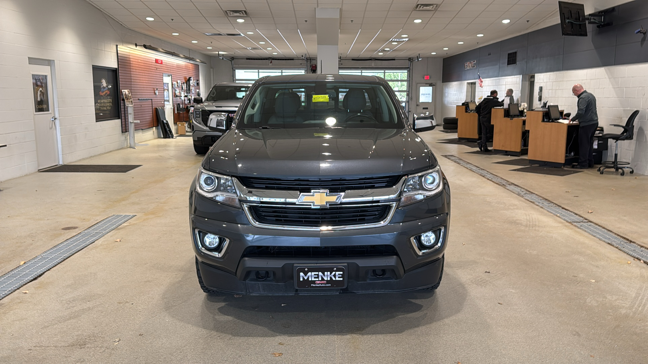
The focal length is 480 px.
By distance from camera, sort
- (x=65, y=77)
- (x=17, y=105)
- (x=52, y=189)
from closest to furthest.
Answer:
(x=52, y=189), (x=17, y=105), (x=65, y=77)

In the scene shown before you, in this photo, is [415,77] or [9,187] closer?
[9,187]

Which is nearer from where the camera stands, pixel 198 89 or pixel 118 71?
pixel 118 71

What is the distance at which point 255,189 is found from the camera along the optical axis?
8.14 ft

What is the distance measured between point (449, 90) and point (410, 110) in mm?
2712

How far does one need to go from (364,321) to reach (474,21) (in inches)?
475

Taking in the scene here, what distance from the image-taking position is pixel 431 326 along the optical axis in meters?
2.76

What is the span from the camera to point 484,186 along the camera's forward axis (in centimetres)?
744

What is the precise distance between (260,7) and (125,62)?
193 inches

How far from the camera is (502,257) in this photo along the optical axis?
401 centimetres

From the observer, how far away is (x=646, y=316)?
115 inches

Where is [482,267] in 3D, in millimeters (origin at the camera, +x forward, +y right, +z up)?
(3742, 1251, -677)

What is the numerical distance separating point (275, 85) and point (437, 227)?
186 centimetres

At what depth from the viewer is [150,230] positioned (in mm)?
4805

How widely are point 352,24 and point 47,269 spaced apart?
11840mm

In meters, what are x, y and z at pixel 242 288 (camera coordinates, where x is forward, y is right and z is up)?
(2.53, -0.43, -0.57)

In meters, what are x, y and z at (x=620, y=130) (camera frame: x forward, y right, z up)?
(9.64, 6.01, 1.06)

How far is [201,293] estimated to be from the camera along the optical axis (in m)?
3.25

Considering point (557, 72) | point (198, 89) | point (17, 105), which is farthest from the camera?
point (198, 89)

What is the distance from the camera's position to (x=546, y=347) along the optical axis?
8.27 feet

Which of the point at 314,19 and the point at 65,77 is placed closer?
the point at 65,77

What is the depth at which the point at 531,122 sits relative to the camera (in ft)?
32.0

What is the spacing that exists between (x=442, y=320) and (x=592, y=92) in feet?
32.4
